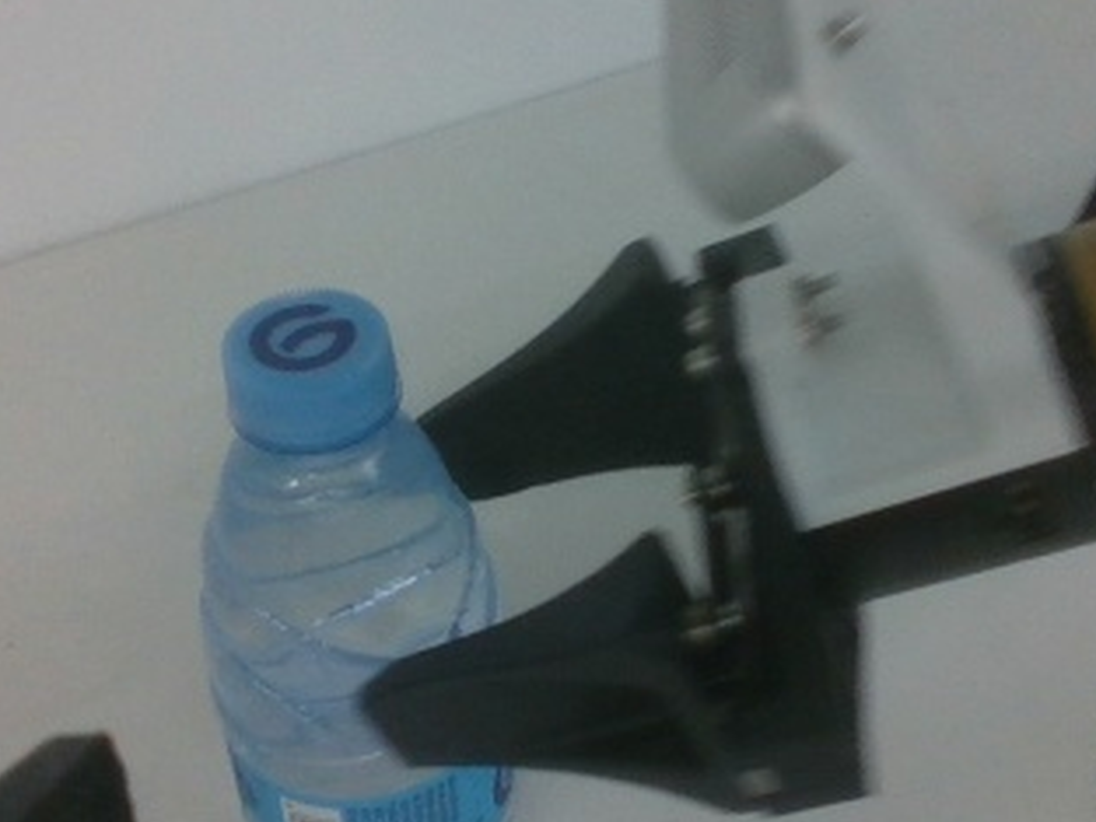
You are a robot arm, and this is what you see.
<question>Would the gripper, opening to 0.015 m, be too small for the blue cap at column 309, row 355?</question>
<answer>Yep</answer>
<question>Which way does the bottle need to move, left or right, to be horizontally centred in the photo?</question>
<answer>Right</answer>
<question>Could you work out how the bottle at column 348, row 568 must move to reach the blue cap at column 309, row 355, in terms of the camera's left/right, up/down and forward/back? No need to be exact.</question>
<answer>0.00 m to the left, 0.04 m up, 0.01 m back</answer>
